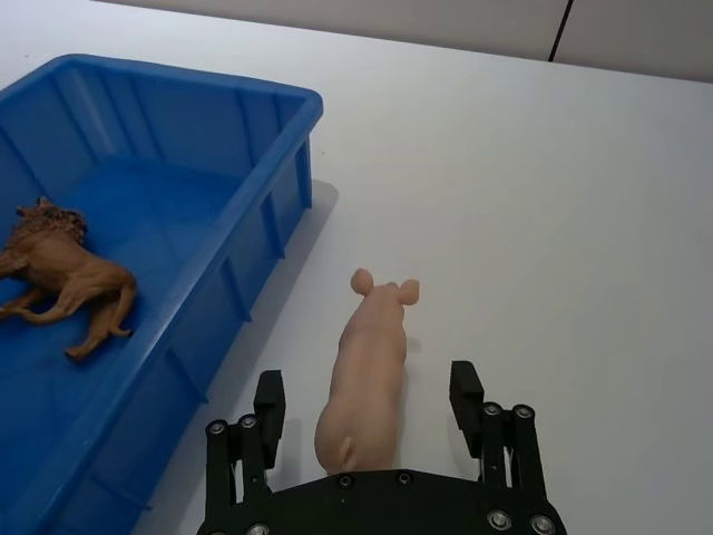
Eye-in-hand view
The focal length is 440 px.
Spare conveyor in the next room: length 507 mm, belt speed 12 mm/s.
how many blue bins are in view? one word One
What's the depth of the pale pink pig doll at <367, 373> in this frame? approx. 16.2 cm
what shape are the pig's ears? The pig's ears are rounded.
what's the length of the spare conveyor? The spare conveyor is 507 mm long.
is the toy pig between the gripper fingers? Yes, the pig sits between the two fingers.
